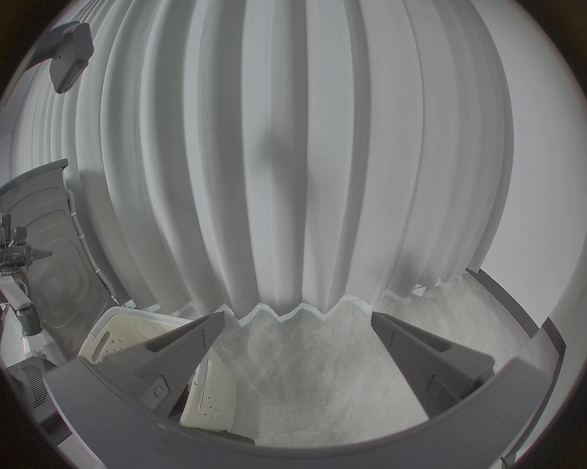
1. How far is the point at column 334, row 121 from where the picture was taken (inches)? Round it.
15 inches
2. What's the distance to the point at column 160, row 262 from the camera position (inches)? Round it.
23 inches
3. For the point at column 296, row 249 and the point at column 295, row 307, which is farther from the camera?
The point at column 295, row 307
